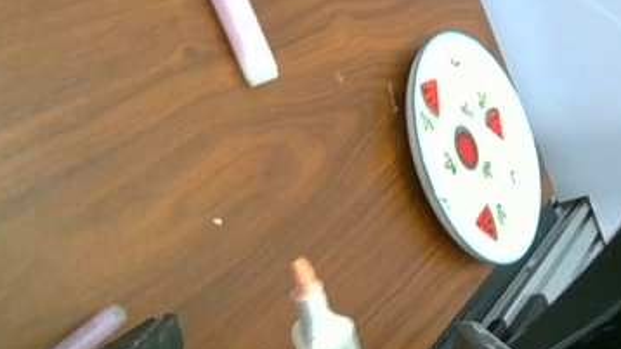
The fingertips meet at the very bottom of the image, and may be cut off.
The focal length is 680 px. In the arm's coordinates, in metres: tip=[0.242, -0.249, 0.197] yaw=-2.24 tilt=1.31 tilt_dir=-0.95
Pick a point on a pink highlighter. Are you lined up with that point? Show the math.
Pink highlighter: at (233, 0)
Spot straight below the gripper: (313, 334)
Offset right in the picture ≈ 0.094 m, ignoring height (the point only appears left of the landing spot because of the viewpoint)
Offset up in the picture ≈ 0.234 m
Picture right, in the arm's axes = (cos(yaw), sin(yaw)) = (cos(-2.24), sin(-2.24)) = (-0.620, -0.784)
Picture up, in the arm's axes = (-sin(yaw), cos(yaw)) = (0.784, -0.620)
Move = offset right × picture right + offset up × picture up = 0.094 × (-0.620, -0.784) + 0.234 × (0.784, -0.620) = (0.125, -0.219) m
Target = tip + move = (0.242, -0.249) + (0.125, -0.219) = (0.367, -0.468) m
Distance to move = √(0.125² + (-0.219)²) = 0.252 m
Lined up (within 0.02 m)? 0.252 ≥ 0.02, so no
